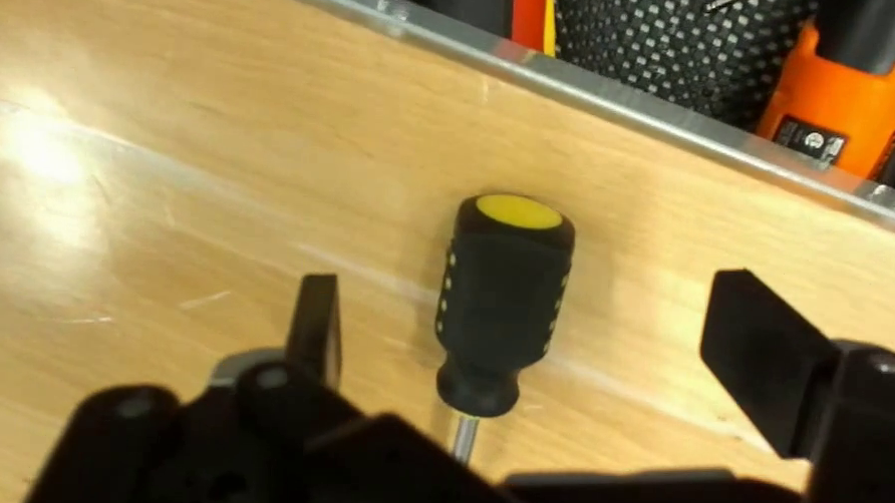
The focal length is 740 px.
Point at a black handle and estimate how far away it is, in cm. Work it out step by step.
Pixel: (506, 293)
Edges: (436, 317), (550, 340)
Span in the image = √((550 - 436)² + (340 - 317)²) = 116 px
Real span ≈ 3.2 cm
Distance = focal length · real span / span in the image = 740 · 3.2 / 116 = 20.4 cm
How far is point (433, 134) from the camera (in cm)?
20.9
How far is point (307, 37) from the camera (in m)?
0.202
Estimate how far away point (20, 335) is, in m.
0.259
